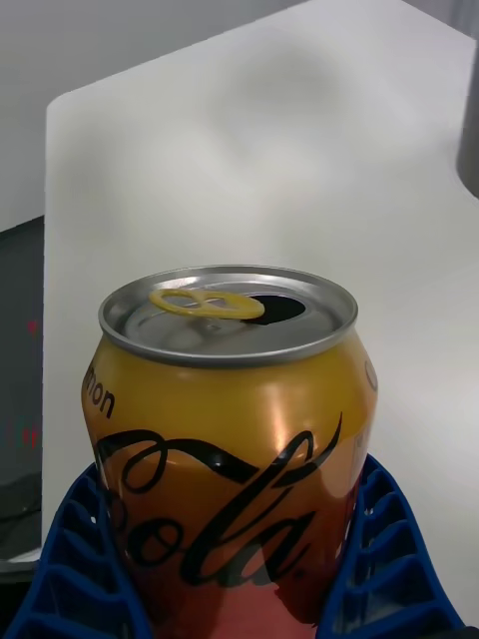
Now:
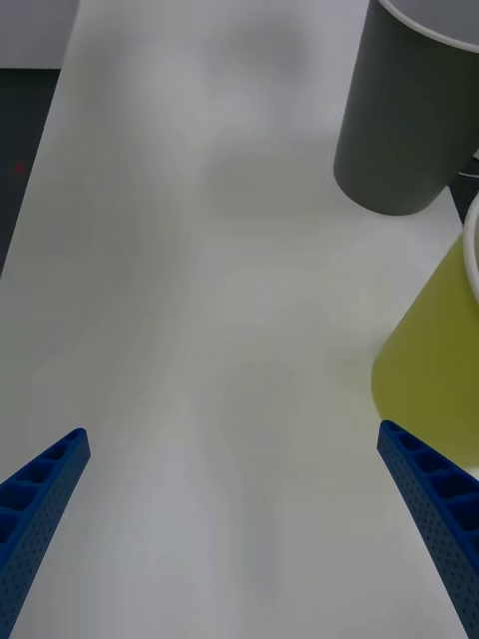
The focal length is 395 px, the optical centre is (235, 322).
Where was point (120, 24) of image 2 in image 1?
[97, 136]
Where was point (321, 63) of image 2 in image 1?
[353, 77]
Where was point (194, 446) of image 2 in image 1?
out of view
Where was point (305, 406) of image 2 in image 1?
out of view
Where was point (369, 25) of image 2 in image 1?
out of view
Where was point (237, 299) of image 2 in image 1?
[457, 471]
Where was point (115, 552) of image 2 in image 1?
out of view
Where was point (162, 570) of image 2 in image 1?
out of view
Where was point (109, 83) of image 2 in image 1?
[107, 204]
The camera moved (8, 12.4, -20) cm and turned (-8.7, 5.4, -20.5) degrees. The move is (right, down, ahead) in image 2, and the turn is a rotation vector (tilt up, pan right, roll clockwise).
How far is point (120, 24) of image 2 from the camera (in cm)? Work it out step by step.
In image 1: (97, 136)
Lens distortion: too large to triangulate
Depth ≈ 70.6 cm
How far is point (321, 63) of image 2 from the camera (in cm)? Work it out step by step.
In image 1: (353, 77)
Lens distortion: too large to triangulate
Depth ≈ 69.9 cm
